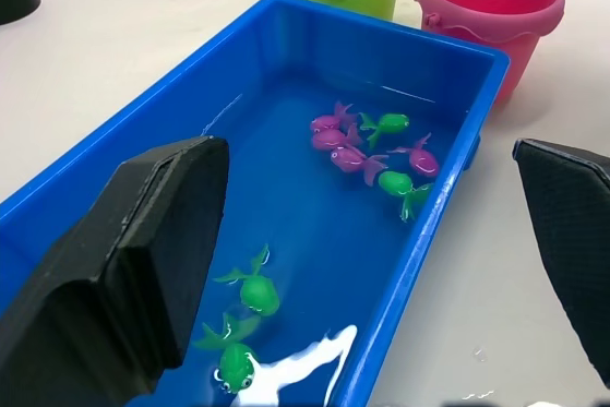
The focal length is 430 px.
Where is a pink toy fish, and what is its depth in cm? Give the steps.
Position in the image: (349, 157)
Edge pixels: (337, 147), (379, 171)
Span in the image = √((379 − 337)² + (171 − 147)²) = 48 px
Physical span ≈ 3.5 cm
Distance from the camera = focal length × physical span / span in the image = 430 × 3.5 / 48 = 31.4 cm
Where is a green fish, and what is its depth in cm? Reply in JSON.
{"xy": [393, 123], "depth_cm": 32.4}
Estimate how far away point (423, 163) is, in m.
0.299
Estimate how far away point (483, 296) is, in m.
0.250
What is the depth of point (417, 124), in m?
0.333
